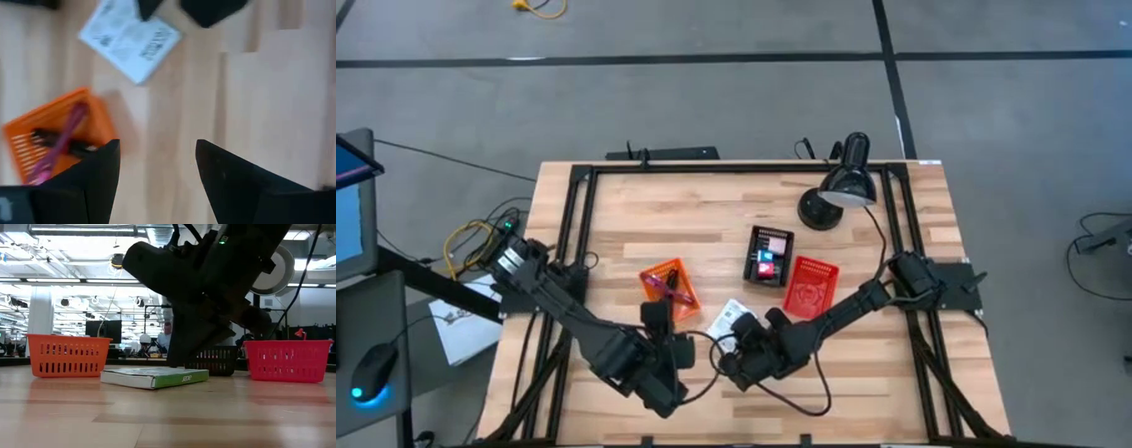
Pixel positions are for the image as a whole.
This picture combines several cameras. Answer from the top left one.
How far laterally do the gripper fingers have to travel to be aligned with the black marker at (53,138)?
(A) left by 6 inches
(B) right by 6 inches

A

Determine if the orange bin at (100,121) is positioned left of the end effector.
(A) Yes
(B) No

A

